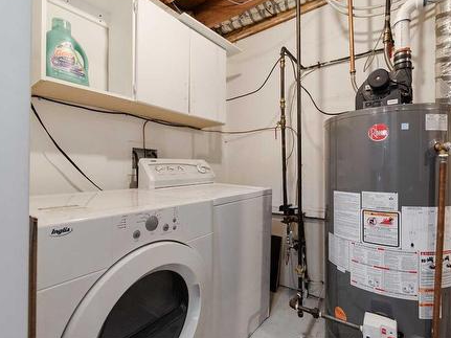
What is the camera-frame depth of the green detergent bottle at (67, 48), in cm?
97.9
